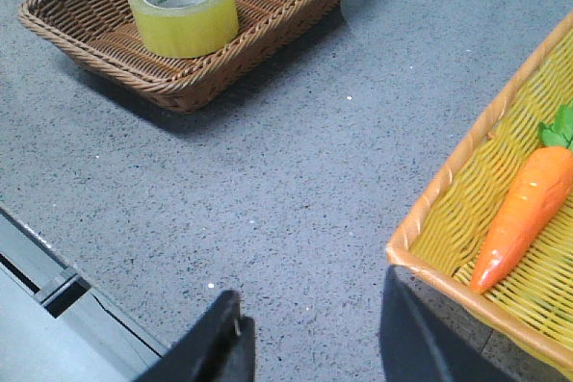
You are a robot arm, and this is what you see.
- Would a small rightward step of the gripper, as seen by the wrist camera, shrink its side-to-side gap to the toy carrot?
- yes
- Scanning the gripper right-to-left across the camera view, does it line up with the toy carrot after or before crossing where it is now?
- before
